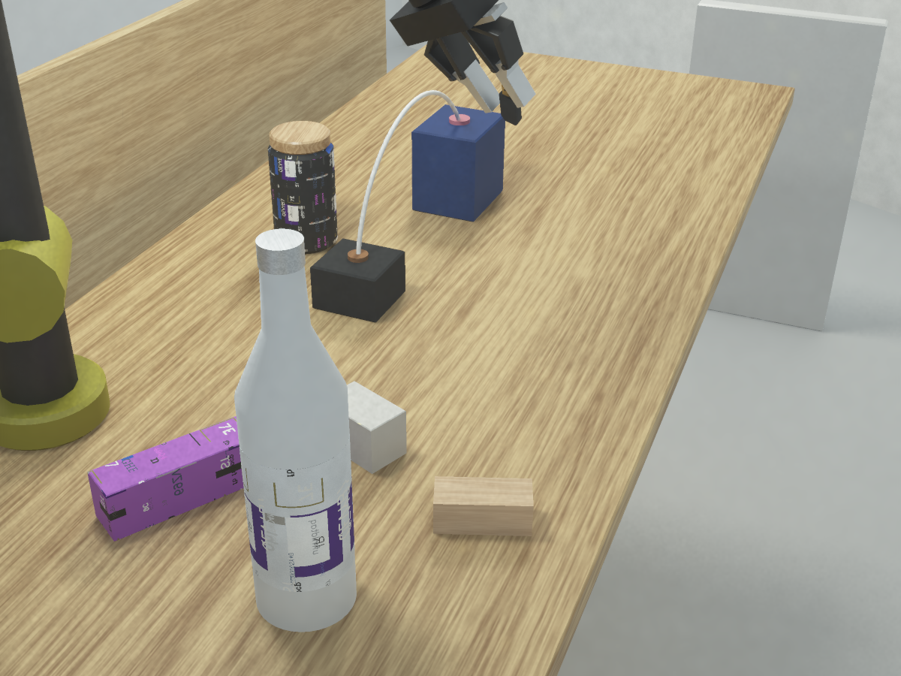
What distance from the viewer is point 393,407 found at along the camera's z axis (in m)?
1.004

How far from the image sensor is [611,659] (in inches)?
74.08

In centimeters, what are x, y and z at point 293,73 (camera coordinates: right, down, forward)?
(-24.5, -41.4, 180.2)

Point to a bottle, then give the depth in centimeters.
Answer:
(295, 453), 75.7 centimeters

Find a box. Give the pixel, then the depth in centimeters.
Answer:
[375,429], 97.8 centimeters

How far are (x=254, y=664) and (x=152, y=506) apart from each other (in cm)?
18.0

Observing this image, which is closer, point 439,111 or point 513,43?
point 513,43

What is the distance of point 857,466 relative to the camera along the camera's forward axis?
2324 millimetres

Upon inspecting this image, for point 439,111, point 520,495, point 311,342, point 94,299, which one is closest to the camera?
point 311,342

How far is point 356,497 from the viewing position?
973mm

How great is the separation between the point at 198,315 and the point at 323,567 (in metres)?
0.485

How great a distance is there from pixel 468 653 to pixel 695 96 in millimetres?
1223

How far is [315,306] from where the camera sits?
1236mm

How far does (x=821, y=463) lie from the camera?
7.648 feet

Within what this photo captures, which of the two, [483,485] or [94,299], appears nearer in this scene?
[483,485]

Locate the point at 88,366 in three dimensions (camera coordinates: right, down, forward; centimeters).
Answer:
(-33.8, 2.7, 107.6)

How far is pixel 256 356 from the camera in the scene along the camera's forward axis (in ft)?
2.453

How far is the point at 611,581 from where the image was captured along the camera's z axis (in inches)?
80.16

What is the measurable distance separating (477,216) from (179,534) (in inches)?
25.15
